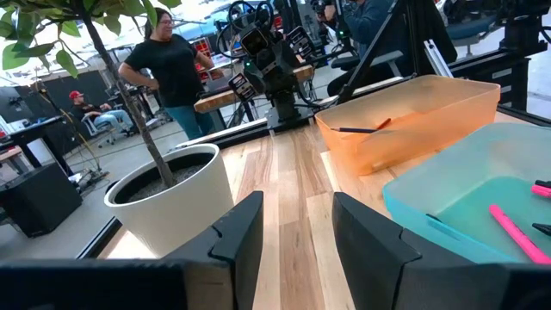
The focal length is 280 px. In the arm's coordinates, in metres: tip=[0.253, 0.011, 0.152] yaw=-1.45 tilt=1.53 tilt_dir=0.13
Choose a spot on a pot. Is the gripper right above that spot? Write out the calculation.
Pot: pixel (165, 219)
Spot straight below the gripper: below the picture
Offset right in the picture: about -0.146 m
Offset up in the picture: about 0.136 m
Picture right, in the arm's axes = (cos(yaw), sin(yaw)) = (cos(-1.45), sin(-1.45)) = (0.121, -0.993)
Picture up, in the arm's axes = (-sin(yaw), cos(yaw)) = (0.993, 0.121)
Move = offset right * picture right + offset up * picture up = -0.146 * (0.121, -0.993) + 0.136 * (0.993, 0.121) = (0.117, 0.161) m
Target = tip + move = (0.253, 0.011) + (0.117, 0.161) = (0.370, 0.172) m
Length of the move = sqrt(0.117^2 + 0.161^2) = 0.199 m
Lined up (within 0.02 m)? 0.199 >= 0.02, so no
